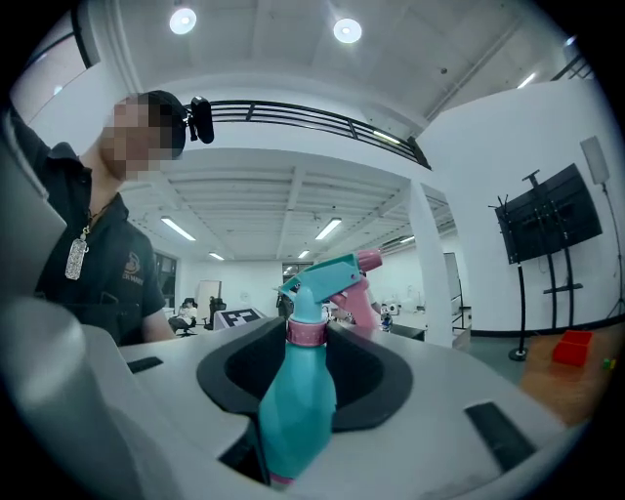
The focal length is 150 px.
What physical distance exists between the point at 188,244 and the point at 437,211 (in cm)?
680.4

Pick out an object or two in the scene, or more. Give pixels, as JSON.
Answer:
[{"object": "bottle", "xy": [296, 411]}]

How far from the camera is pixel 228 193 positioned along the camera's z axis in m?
1.997

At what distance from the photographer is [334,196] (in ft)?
7.608

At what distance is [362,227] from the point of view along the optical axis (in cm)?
335.8

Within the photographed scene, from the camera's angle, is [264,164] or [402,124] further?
[402,124]

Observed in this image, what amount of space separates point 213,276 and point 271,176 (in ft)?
15.636

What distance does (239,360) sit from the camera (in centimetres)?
5.1

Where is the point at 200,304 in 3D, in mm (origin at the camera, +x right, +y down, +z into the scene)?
(-3654, 1894, 4169)

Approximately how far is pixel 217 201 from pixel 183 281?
4.471 metres

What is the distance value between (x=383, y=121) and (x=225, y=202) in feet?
13.979

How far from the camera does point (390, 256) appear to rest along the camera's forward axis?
520.6 centimetres

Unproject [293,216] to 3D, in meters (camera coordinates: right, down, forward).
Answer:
(-0.308, -0.634, 2.884)

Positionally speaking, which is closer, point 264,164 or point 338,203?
point 264,164

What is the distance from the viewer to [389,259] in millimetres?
5249

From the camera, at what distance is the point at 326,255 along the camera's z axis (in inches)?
214.33

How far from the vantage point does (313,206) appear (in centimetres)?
259.8

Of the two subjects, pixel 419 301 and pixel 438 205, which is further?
pixel 419 301
